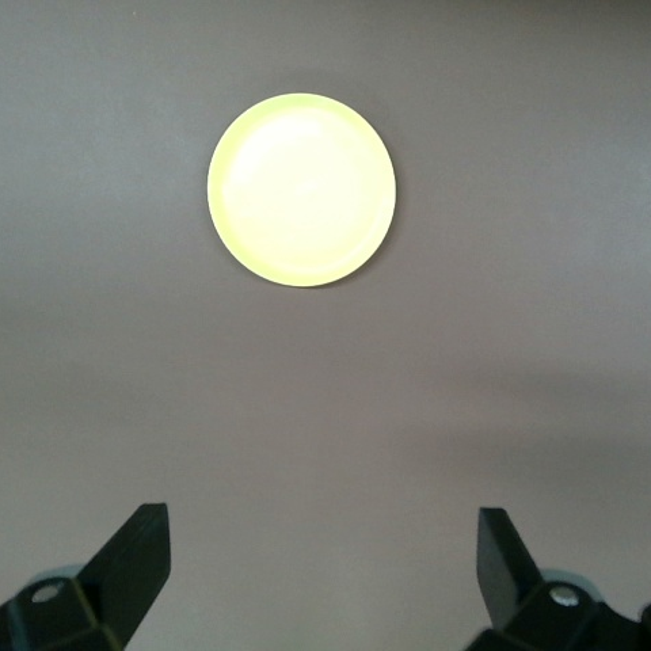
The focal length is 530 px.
[INFO] the yellow plate width (real) (cm): 18.6
